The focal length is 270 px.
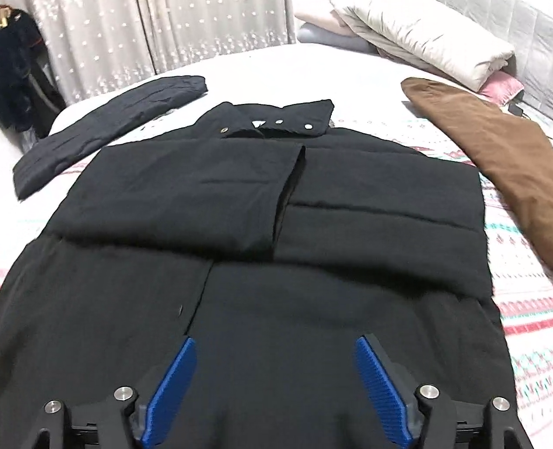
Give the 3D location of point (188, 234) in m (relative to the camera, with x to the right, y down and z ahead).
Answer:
(-0.082, 0.008, 0.243)

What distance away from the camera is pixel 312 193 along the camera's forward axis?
0.278m

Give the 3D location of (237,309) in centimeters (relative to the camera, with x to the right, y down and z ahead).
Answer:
(-3.3, 7.0, 21.5)

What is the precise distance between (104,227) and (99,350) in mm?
146

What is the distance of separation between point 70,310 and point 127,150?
27.5 cm

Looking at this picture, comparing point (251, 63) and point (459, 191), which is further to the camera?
point (251, 63)

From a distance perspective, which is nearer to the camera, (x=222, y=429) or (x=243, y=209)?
(x=222, y=429)

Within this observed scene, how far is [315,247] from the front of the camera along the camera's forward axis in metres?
0.241

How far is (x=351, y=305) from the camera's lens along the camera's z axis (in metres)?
0.211

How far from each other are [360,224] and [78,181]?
0.409 m

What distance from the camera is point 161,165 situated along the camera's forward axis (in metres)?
0.339

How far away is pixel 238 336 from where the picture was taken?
0.196 metres

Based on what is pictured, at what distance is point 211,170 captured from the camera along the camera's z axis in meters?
0.304

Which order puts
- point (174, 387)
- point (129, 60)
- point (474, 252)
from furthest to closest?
point (129, 60) > point (474, 252) > point (174, 387)

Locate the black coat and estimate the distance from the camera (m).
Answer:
[254,267], 0.241 m

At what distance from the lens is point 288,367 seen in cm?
17.4

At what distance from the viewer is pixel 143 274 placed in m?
0.238

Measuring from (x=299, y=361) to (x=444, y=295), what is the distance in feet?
0.470
